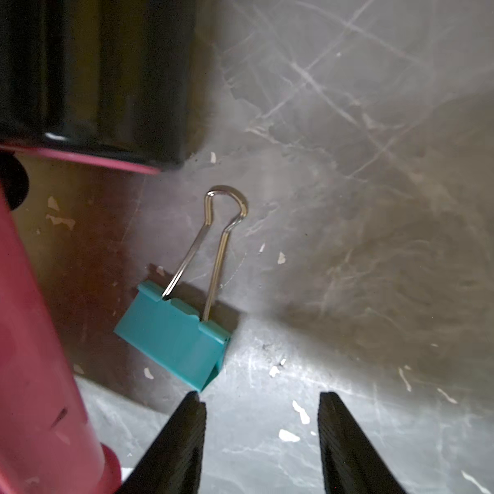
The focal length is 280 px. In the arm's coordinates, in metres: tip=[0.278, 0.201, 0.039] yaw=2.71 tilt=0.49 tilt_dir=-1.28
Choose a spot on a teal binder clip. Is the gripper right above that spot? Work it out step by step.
Teal binder clip: pixel (161, 326)
Going straight down, the gripper lands at: (281, 360)
Error right in the picture ≈ -0.055 m
Error up in the picture ≈ 0.012 m
Picture right, in the arm's axes = (cos(yaw), sin(yaw)) = (cos(2.71), sin(2.71)) = (-0.908, 0.418)
Picture up, in the arm's axes = (-sin(yaw), cos(yaw)) = (-0.418, -0.908)
Move = error right × picture right + error up × picture up = -0.055 × (-0.908, 0.418) + 0.012 × (-0.418, -0.908) = (0.045, -0.034) m
New position = tip + move = (0.278, 0.201) + (0.045, -0.034) = (0.323, 0.167) m
Length of the move = √(0.045² + (-0.034)²) = 0.056 m
Lined up (within 0.02 m)? 0.056 ≥ 0.02, so no
